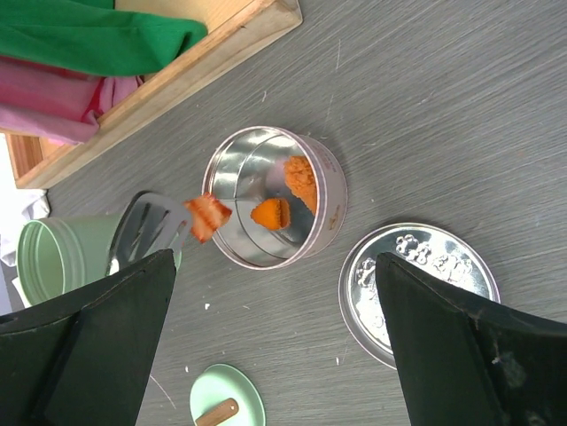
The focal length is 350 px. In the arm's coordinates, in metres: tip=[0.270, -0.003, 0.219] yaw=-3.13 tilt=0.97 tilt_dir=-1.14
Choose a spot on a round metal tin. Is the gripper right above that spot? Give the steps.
Round metal tin: pixel (426, 246)
Going straight down, the gripper lands at: (390, 230)
Offset right in the picture ≈ 0.032 m
Offset up in the picture ≈ -0.013 m
Picture right, in the arm's axes = (cos(yaw), sin(yaw)) = (cos(-3.13), sin(-3.13)) = (-1.000, -0.012)
Picture up, in the arm's axes = (-sin(yaw), cos(yaw)) = (0.012, -1.000)
Move = offset right × picture right + offset up × picture up = 0.032 × (-1.000, -0.012) + (-0.013) × (0.012, -1.000) = (-0.032, 0.013) m
Target = tip + move = (0.270, -0.003) + (-0.032, 0.013) = (0.238, 0.010) m
Length of the move = √((-0.032)² + 0.013²) = 0.035 m
Lined up (within 0.02 m)? 0.035 ≥ 0.02, so no
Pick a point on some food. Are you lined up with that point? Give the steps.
Food: pixel (272, 215)
Going straight down, the gripper lands at: (390, 230)
Offset right in the picture ≈ -0.118 m
Offset up in the picture ≈ 0.013 m
Picture right, in the arm's axes = (cos(yaw), sin(yaw)) = (cos(-3.13), sin(-3.13)) = (-1.000, -0.012)
Picture up, in the arm's axes = (-sin(yaw), cos(yaw)) = (0.012, -1.000)
Move = offset right × picture right + offset up × picture up = -0.118 × (-1.000, -0.012) + 0.013 × (0.012, -1.000) = (0.118, -0.012) m
Target = tip + move = (0.270, -0.003) + (0.118, -0.012) = (0.388, -0.015) m
Length of the move = √(0.118² + (-0.012)²) = 0.119 m
Lined up (within 0.02 m)? 0.119 ≥ 0.02, so no
